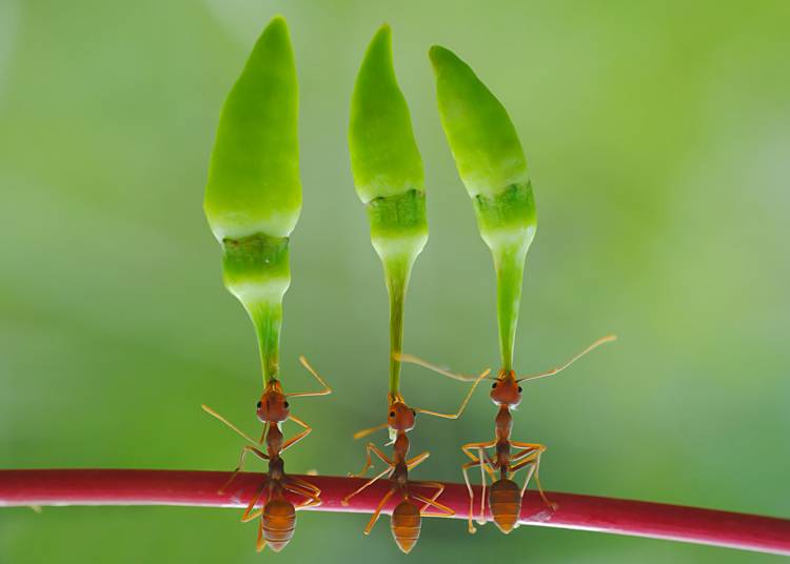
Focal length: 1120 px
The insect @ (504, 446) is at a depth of 6.6 centimetres.
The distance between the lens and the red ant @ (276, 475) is 6.1 centimetres.
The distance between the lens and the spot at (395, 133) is 6.2 centimetres.
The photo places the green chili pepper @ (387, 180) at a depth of 6.1 centimetres.
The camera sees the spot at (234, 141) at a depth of 5.9 centimetres.
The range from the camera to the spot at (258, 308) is 6.0 centimetres.
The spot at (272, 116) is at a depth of 6.0 centimetres.
